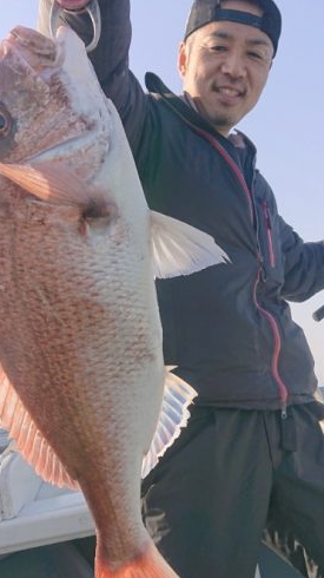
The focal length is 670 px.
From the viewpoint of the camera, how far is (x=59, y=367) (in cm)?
148

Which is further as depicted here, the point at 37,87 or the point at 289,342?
the point at 289,342

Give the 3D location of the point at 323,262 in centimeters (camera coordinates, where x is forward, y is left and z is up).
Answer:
(302, -72, 12)

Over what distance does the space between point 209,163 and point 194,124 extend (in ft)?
0.63

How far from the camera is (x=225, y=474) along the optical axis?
1904mm

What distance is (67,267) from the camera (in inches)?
58.2

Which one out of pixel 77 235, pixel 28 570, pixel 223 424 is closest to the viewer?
pixel 77 235

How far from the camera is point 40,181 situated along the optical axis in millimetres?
1476

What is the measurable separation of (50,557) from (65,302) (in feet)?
6.99

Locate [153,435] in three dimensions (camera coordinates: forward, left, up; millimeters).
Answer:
(1609, 20, -358)

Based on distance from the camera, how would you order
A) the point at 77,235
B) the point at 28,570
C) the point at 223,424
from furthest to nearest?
1. the point at 28,570
2. the point at 223,424
3. the point at 77,235

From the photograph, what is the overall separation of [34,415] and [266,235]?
1147 mm

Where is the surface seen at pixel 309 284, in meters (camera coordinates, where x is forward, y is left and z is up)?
(2.97, -0.65, 0.02)

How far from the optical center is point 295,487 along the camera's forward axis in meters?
2.03

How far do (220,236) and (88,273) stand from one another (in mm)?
752

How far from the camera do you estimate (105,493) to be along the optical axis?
151cm

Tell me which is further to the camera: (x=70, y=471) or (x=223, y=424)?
(x=223, y=424)

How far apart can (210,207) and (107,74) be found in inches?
20.0

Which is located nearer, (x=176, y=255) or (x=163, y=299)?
(x=176, y=255)

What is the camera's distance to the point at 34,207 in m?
1.48

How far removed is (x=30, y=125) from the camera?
5.18 feet

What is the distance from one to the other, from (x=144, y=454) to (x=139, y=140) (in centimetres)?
110

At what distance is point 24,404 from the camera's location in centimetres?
150
